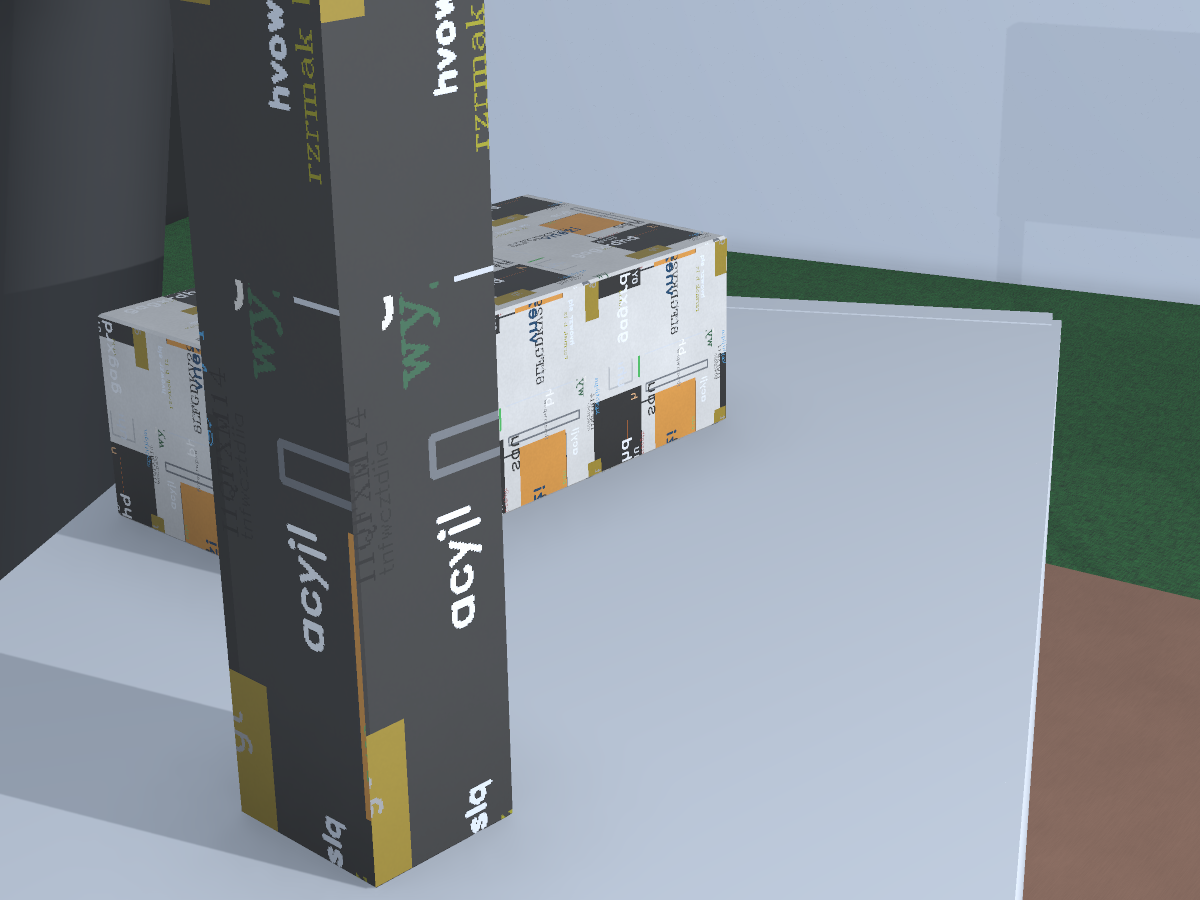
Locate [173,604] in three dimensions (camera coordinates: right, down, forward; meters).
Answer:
(-0.113, 0.041, 0.549)

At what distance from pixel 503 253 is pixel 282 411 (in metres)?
0.245

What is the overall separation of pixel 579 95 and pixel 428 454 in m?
4.193

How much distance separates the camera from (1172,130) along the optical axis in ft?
13.084

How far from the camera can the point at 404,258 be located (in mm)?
386

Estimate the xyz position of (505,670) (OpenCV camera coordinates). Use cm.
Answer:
(-2.0, 4.6, 43.4)

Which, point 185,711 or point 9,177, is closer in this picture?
point 185,711

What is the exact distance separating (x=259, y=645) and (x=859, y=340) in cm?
37.0

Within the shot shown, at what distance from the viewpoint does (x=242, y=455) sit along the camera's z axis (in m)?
0.411

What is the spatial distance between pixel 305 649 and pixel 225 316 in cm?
6.8

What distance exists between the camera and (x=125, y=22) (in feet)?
2.390

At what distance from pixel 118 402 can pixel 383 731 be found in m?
0.212

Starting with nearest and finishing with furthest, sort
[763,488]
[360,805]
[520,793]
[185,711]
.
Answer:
[360,805] → [520,793] → [185,711] → [763,488]

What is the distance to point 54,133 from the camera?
0.726 meters

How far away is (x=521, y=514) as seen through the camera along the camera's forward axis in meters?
0.603

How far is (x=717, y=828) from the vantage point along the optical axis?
1.448ft

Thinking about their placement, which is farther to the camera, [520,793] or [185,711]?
[185,711]

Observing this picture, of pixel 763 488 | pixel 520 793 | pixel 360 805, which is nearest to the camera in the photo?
pixel 360 805

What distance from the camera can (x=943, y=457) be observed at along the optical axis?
0.640 metres

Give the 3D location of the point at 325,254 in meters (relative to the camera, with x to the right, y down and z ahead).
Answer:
(-0.050, -0.035, 0.375)

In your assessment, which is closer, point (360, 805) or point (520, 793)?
point (360, 805)

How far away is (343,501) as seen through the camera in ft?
1.286

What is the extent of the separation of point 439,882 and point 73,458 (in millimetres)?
365
